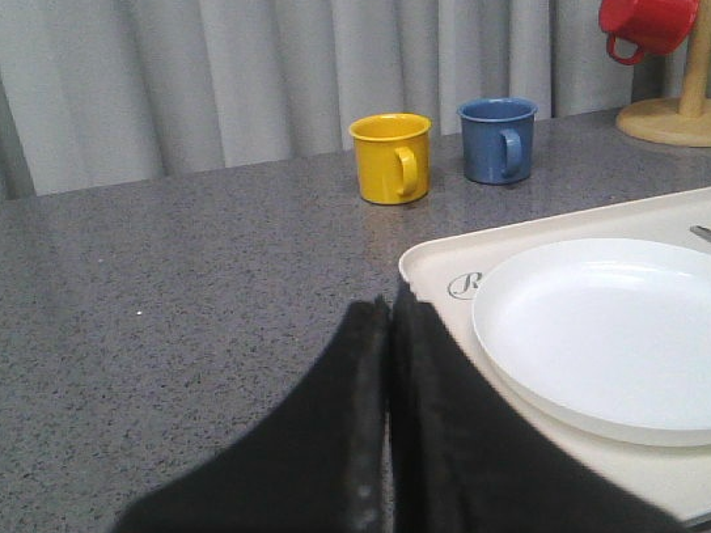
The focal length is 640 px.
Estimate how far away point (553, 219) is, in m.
0.526
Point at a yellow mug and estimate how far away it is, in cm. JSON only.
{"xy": [390, 142], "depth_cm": 57.6}
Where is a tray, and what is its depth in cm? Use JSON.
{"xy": [702, 485], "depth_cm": 29.2}
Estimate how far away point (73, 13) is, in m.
0.640
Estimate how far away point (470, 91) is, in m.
0.781
